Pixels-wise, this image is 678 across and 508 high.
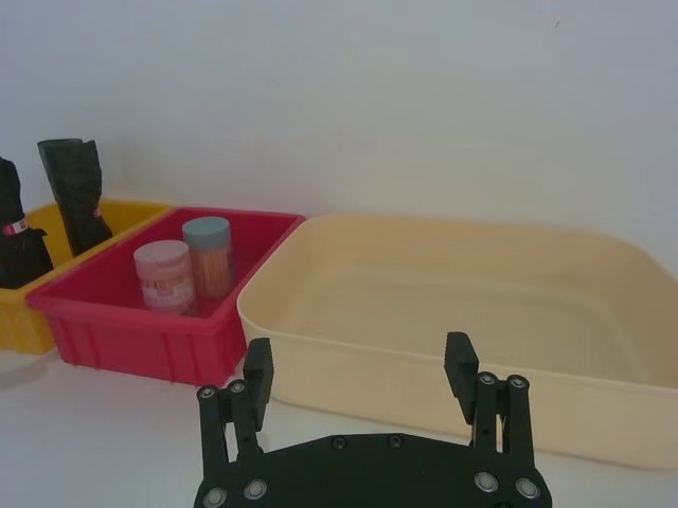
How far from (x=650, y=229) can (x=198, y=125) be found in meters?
0.508

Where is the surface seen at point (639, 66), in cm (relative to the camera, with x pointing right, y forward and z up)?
(25.3, 34.4, 15.7)

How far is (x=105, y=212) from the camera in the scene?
0.561m

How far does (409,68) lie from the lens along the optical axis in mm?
399

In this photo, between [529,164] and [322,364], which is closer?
[322,364]

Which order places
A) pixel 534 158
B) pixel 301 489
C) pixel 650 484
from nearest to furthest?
pixel 301 489 → pixel 650 484 → pixel 534 158

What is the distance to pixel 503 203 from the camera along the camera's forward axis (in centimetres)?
43.7

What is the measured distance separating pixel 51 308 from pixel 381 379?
0.911ft

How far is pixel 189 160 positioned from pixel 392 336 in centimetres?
34.5

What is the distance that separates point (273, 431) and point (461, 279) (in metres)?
0.265

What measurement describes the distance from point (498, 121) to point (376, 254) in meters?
0.189

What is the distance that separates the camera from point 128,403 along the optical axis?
0.336m

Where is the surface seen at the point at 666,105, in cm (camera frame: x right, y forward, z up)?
(28.3, 35.2, 12.7)

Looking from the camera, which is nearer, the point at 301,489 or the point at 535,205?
the point at 301,489

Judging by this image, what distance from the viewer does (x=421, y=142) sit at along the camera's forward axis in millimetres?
436

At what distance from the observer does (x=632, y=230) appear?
0.413 m

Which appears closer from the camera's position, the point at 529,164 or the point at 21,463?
the point at 21,463

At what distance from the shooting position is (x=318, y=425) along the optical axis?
32.0 centimetres

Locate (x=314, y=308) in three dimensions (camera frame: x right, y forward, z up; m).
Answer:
(-0.022, 0.437, -0.057)

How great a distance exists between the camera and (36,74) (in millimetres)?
530

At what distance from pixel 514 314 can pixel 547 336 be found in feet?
0.118

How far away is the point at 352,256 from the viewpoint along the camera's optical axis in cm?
49.2

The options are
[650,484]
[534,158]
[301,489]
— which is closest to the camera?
[301,489]
